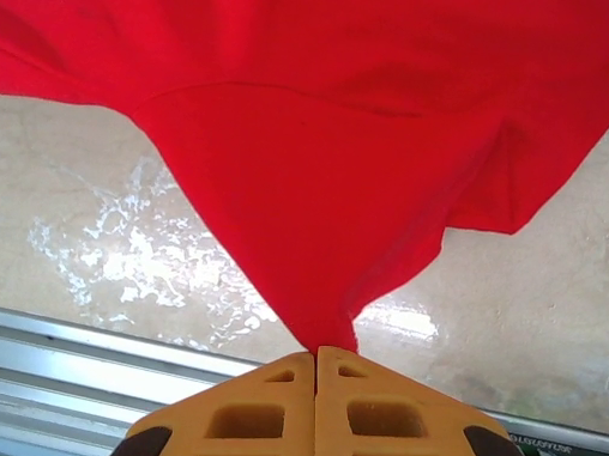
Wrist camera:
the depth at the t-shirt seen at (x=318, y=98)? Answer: about 25.4 centimeters
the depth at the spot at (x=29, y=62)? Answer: about 26.2 centimeters
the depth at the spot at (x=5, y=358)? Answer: about 31.8 centimeters
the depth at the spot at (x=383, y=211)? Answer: about 25.1 centimeters
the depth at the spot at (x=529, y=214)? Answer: about 25.7 centimeters
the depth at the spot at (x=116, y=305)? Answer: about 30.2 centimeters
